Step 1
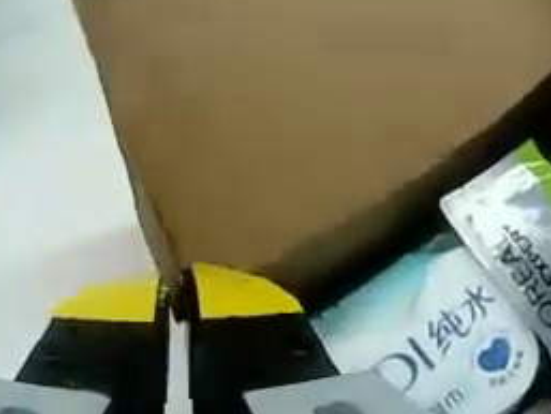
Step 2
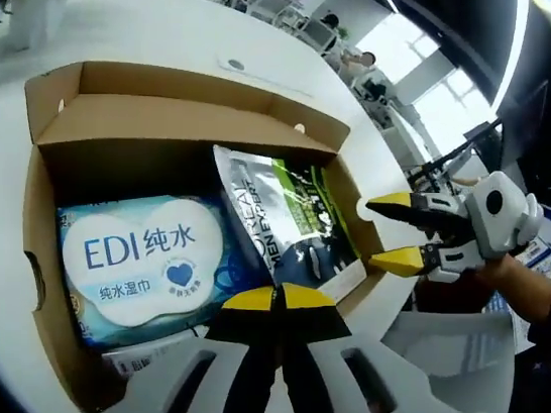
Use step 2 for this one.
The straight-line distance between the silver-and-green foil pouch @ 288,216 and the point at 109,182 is 5.5 inches.
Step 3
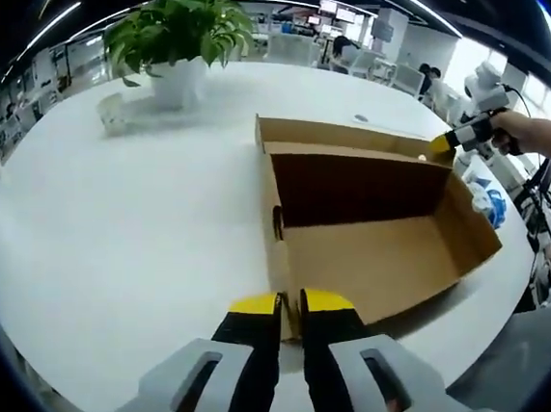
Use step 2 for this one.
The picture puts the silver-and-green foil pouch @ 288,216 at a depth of 6.5 inches.
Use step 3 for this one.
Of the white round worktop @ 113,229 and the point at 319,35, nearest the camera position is the white round worktop @ 113,229.
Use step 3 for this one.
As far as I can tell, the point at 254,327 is 2.9 inches from the camera.
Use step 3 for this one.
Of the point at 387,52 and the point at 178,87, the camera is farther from the point at 387,52.
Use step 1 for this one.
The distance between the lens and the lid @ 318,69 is 7.2 inches.
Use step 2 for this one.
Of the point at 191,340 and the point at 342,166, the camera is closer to the point at 191,340.
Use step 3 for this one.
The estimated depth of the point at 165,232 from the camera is 8.6 inches.
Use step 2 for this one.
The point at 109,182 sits 4.7 inches from the camera.
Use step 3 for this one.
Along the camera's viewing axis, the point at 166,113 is 15.9 inches out.
